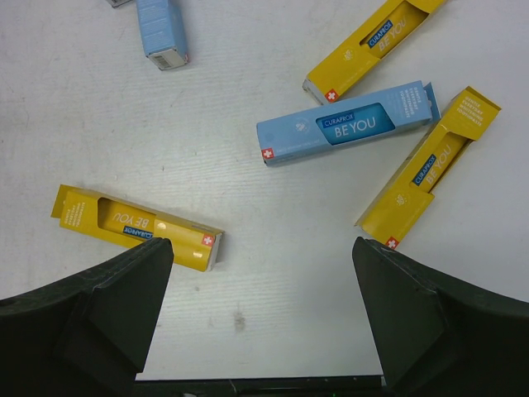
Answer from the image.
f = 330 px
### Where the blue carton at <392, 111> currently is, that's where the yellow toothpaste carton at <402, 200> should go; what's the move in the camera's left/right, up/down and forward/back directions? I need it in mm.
7 mm left, 81 mm up and 7 mm forward

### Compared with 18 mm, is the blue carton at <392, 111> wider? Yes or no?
yes

